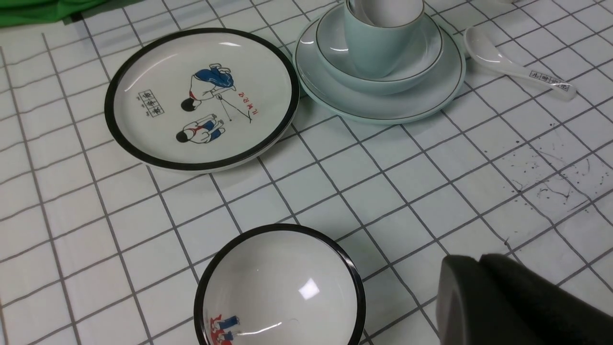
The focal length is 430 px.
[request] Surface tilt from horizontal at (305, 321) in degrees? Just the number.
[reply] 15
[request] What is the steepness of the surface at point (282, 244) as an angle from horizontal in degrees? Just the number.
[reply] 66
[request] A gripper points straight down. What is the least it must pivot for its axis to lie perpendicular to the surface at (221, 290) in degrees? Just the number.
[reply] 70
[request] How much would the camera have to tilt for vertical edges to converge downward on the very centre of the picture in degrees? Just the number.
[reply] 33
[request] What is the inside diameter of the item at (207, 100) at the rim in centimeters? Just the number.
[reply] 17.6
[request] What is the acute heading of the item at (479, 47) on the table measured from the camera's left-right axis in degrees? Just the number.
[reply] 48
